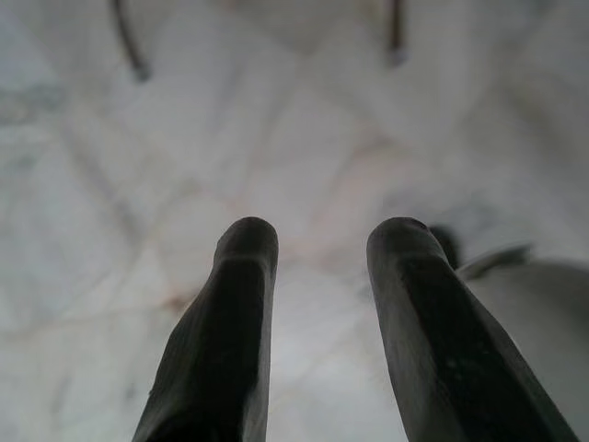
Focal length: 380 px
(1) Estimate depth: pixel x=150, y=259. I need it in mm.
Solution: 703 millimetres
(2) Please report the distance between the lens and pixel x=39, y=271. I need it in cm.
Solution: 78.8 centimetres
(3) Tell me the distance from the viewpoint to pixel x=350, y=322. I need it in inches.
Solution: 24.0 inches
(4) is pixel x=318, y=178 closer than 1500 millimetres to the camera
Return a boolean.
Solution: true
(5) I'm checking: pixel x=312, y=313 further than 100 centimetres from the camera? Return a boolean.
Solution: false
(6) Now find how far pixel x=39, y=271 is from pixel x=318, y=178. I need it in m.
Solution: 0.621 metres
